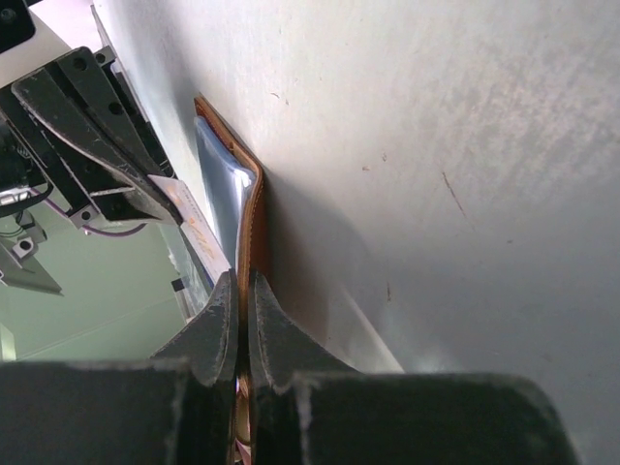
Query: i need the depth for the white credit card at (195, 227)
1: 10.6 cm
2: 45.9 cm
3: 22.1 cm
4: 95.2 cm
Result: 3
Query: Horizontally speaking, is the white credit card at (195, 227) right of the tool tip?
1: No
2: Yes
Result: 1
